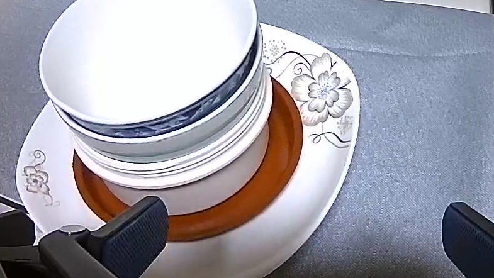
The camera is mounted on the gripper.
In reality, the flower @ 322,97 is 3 cm wide.
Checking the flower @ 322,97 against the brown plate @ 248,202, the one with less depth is the brown plate.
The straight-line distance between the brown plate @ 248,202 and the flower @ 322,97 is 9 cm.
